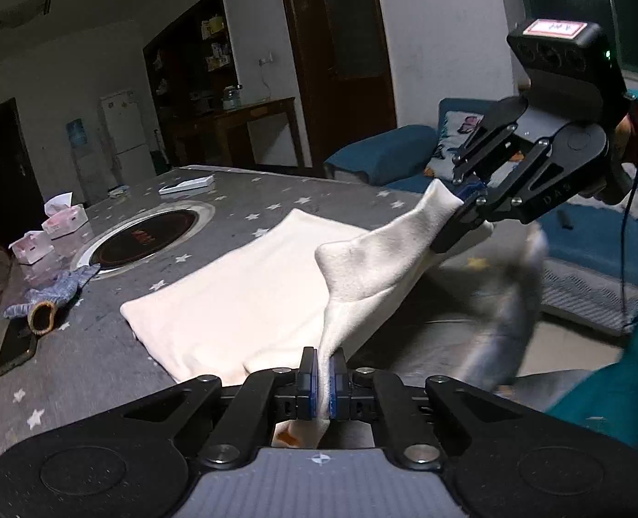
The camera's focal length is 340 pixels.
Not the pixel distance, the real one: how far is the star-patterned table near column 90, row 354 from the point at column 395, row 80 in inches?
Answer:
I'd say 86.2 inches.
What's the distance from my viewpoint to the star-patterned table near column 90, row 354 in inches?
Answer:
I'd say 11.9 inches.
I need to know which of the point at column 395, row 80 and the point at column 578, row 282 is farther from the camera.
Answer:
That would be the point at column 395, row 80.
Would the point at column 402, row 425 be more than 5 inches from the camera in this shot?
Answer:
no
